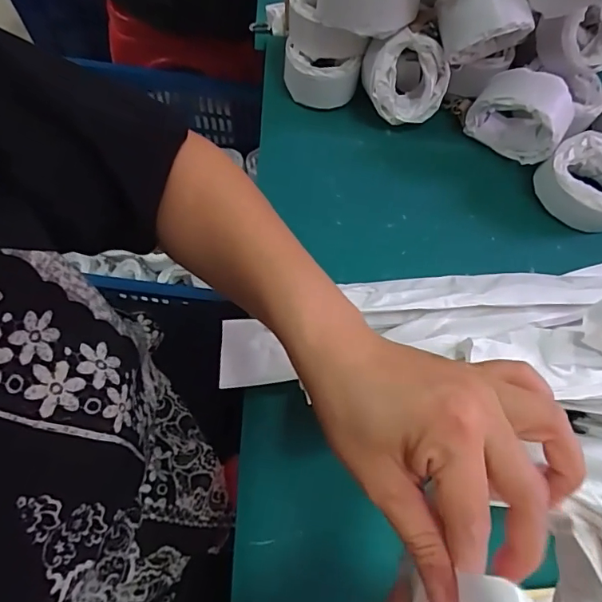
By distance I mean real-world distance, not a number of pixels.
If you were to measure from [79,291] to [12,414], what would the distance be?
0.192 feet

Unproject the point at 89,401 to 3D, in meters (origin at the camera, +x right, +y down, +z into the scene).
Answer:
(-0.103, 0.047, 0.253)

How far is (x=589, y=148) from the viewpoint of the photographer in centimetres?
46.1

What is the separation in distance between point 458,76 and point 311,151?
190 mm

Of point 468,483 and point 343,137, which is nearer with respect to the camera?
point 468,483

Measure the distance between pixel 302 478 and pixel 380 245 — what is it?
21.7 cm

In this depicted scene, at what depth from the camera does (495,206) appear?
0.483 metres

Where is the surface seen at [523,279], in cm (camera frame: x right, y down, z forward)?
(19.5, -2.0, 40.3)

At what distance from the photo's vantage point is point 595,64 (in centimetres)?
46.1

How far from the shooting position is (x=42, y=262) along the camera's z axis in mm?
218

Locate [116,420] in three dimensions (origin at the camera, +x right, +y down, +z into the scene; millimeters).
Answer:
(-94, 59, 265)

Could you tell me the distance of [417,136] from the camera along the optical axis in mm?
518

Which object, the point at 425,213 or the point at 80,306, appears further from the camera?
the point at 425,213

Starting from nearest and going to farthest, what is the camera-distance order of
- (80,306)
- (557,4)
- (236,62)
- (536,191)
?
(80,306)
(557,4)
(536,191)
(236,62)

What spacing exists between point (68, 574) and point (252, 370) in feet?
0.640

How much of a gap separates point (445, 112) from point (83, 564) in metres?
0.513

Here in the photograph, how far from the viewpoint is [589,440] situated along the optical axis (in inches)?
14.46

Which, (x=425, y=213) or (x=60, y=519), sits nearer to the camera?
(x=60, y=519)

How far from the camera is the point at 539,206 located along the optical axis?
0.487 m

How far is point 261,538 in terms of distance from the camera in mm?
375

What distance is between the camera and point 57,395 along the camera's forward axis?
0.787ft

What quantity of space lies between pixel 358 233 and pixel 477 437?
11.84 inches

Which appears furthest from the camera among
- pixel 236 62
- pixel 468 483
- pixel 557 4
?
pixel 236 62
